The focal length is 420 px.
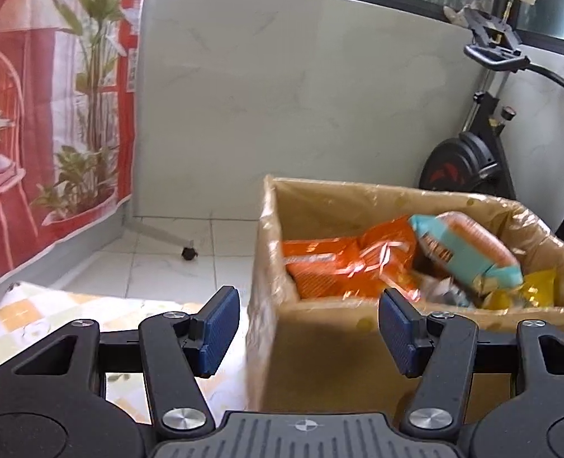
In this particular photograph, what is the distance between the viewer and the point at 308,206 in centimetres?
37.8

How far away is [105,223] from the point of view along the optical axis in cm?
132.1

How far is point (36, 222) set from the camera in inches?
37.31

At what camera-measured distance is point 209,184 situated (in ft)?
5.23

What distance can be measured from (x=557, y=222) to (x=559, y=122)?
0.35 meters

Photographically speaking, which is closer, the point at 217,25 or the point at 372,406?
the point at 372,406

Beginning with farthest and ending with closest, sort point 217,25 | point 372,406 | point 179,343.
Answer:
point 217,25, point 372,406, point 179,343

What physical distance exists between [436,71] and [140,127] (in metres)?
1.17

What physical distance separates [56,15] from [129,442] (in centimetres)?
104.2

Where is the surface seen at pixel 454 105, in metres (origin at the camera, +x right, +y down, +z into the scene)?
(0.721, -0.513, 1.606)

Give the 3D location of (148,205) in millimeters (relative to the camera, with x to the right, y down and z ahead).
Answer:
(-518, -86, 1570)

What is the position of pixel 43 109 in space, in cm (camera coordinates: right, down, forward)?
(-58.2, -27.6, 86.9)

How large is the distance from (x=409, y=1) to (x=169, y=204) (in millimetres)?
1259

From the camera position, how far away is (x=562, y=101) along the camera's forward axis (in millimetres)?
1161

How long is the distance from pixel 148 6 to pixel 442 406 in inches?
58.81

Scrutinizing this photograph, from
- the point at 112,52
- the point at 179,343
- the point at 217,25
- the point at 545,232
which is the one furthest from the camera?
the point at 217,25

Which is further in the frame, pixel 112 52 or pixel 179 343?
pixel 112 52

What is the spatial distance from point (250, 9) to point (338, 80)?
42.7cm

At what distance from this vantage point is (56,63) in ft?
2.81

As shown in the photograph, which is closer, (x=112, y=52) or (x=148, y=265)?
(x=112, y=52)

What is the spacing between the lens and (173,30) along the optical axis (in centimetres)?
129.6

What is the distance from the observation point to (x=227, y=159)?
1564 mm

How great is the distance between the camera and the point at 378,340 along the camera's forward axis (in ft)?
0.74
